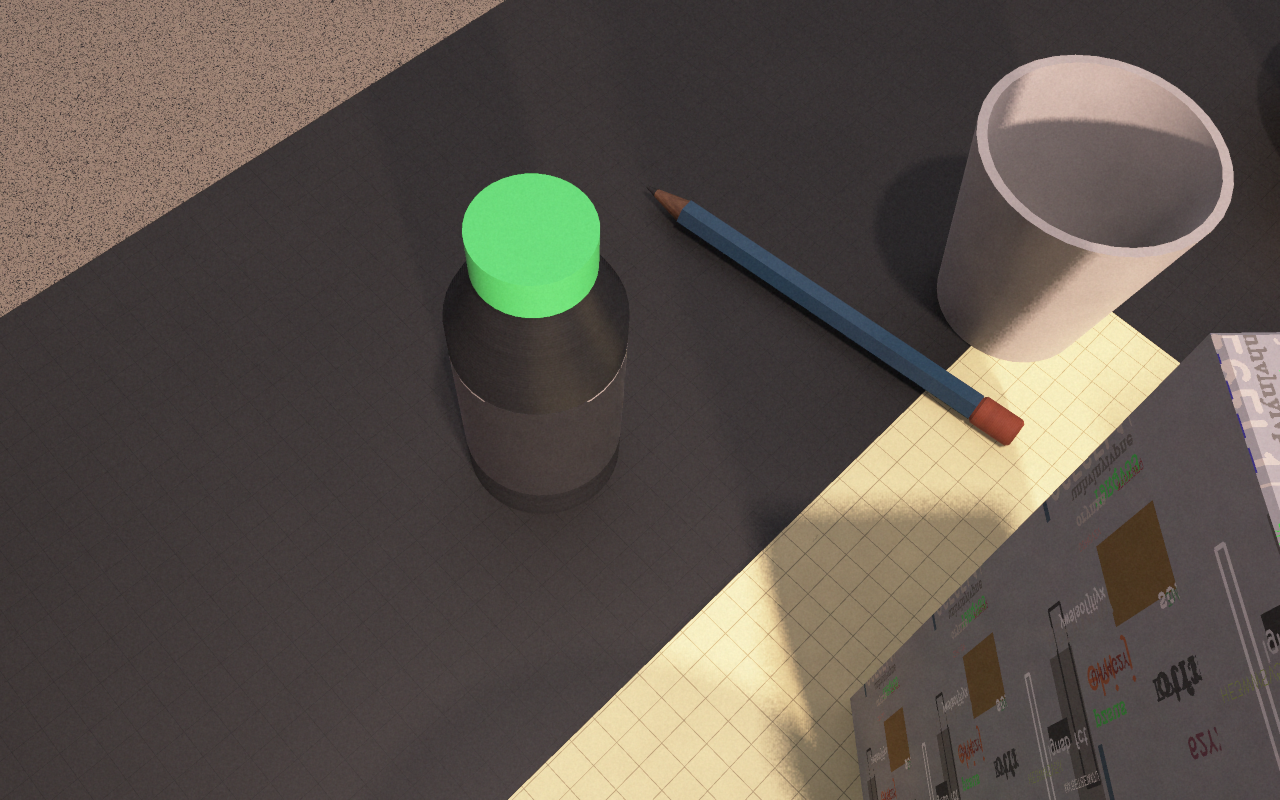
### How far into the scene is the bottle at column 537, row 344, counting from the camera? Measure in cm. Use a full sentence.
The bottle at column 537, row 344 is at a depth of 25.3 centimetres.

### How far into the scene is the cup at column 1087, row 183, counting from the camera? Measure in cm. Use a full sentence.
The cup at column 1087, row 183 is at a depth of 35.3 centimetres.

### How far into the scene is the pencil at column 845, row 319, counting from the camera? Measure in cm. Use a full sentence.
The pencil at column 845, row 319 is at a depth of 35.5 centimetres.

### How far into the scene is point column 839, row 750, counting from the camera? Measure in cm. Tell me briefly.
Point column 839, row 750 is at a depth of 30.2 centimetres.

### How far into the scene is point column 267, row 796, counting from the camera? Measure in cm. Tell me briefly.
Point column 267, row 796 is at a depth of 29.0 centimetres.

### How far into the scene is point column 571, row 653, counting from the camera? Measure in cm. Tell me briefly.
Point column 571, row 653 is at a depth of 31.1 centimetres.

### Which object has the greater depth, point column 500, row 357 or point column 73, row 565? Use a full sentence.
For point column 500, row 357 versus point column 73, row 565, the deeper object is point column 73, row 565.

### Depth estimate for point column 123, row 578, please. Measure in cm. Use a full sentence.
The image puts point column 123, row 578 at a depth of 31.5 centimetres.

